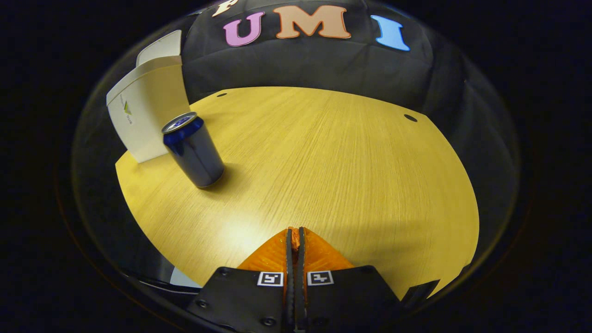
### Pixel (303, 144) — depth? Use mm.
255

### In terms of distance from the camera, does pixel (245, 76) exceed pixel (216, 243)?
Yes

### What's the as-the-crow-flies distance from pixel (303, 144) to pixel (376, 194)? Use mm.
149

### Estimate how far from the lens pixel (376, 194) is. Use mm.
183

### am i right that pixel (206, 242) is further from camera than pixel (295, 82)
No

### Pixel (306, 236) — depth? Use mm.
123

